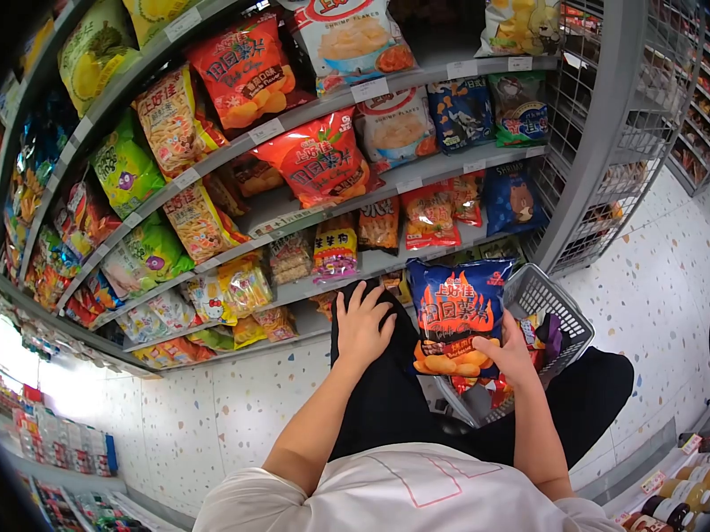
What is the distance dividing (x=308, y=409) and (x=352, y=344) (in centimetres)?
13.5

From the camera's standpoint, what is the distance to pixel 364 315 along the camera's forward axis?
0.470m

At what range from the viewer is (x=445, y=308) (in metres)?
0.398

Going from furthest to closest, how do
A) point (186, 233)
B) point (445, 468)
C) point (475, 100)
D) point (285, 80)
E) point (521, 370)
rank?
point (186, 233) > point (475, 100) > point (521, 370) > point (285, 80) > point (445, 468)

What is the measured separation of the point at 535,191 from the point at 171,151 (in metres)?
0.826

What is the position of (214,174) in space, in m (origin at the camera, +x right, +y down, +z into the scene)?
(-0.325, -0.206, 0.543)

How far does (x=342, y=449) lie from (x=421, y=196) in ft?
2.000

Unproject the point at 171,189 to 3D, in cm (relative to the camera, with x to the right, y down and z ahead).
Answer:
(-33.7, -13.7, 40.1)

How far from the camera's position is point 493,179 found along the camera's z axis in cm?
60.3

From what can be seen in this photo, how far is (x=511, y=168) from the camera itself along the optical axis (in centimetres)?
57.6

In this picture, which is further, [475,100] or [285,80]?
[475,100]

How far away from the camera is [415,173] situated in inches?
20.69

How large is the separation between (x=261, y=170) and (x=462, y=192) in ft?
1.649

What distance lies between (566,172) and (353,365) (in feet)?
2.035

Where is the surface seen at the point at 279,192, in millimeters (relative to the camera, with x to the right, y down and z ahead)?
(-184, -176, 625)

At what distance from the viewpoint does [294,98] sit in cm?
32.6

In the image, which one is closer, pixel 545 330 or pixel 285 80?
pixel 285 80

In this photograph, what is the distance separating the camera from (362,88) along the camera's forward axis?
0.336 metres

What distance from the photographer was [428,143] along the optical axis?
0.504 m

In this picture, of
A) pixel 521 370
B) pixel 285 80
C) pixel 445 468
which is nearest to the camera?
pixel 445 468

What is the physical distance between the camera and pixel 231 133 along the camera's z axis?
1.186 ft

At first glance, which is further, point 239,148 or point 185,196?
point 185,196

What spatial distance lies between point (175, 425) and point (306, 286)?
1.133 m
